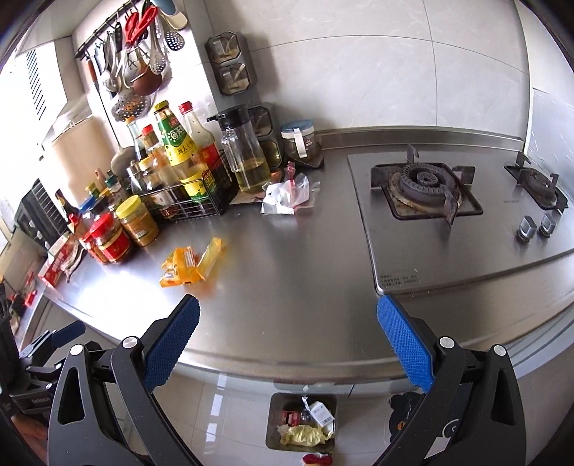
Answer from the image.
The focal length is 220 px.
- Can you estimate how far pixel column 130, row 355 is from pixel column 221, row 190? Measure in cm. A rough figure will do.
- approximately 46 centimetres
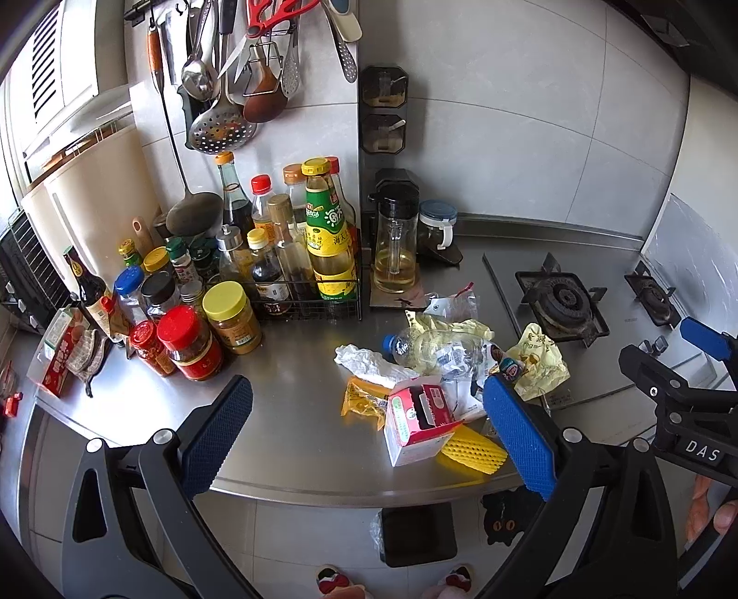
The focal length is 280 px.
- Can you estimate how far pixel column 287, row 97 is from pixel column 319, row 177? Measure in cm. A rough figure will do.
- approximately 17 centimetres
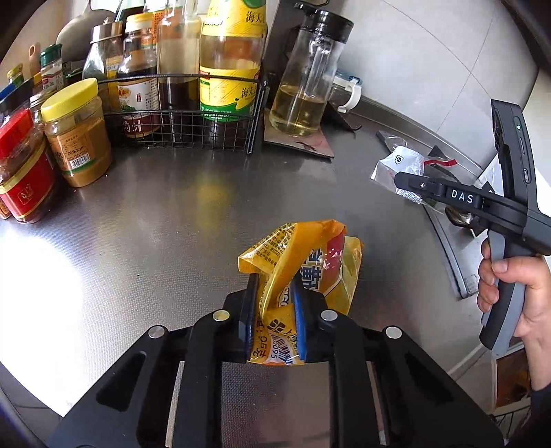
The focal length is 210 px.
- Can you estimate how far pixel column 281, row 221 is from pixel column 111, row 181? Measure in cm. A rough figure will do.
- approximately 19 centimetres
